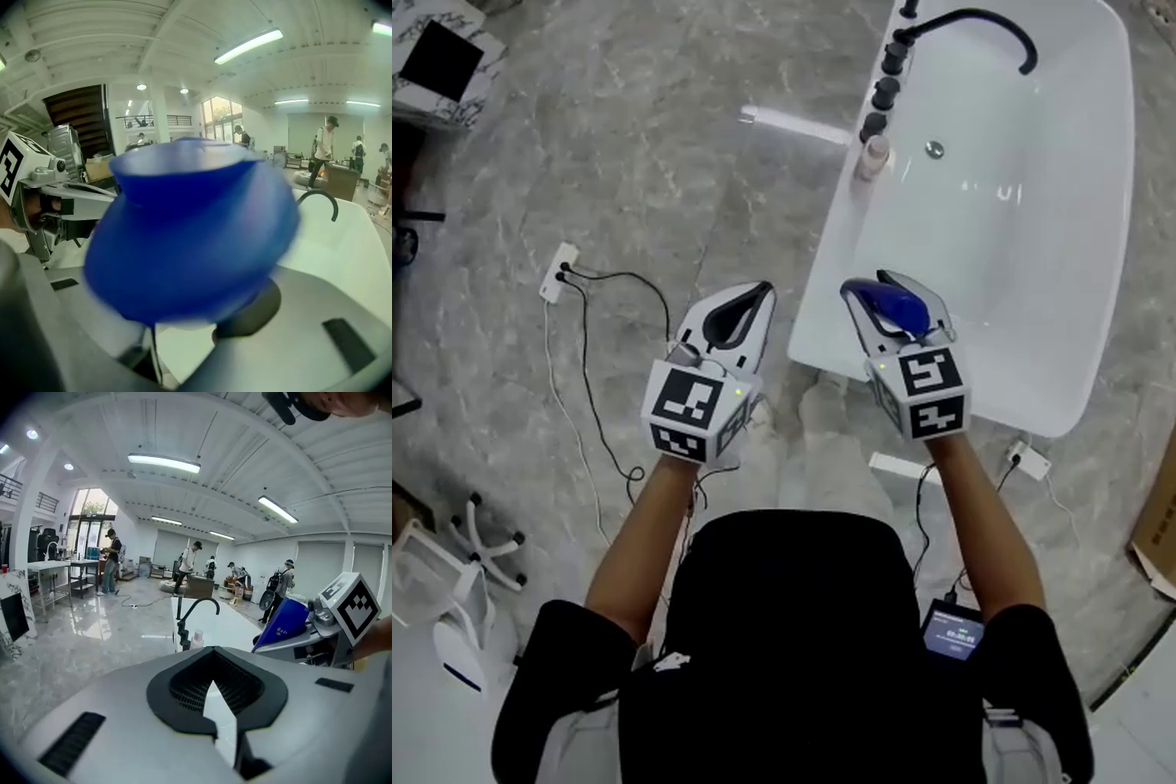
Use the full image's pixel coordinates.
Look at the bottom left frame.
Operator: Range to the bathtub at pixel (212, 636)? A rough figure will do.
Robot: 76 centimeters
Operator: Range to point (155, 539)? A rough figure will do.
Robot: 519 centimeters
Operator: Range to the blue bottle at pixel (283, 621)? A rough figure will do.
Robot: 14 centimeters
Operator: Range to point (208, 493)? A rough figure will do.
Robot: 225 centimeters
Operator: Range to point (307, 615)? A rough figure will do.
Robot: 13 centimeters
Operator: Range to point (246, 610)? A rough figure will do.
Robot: 326 centimeters
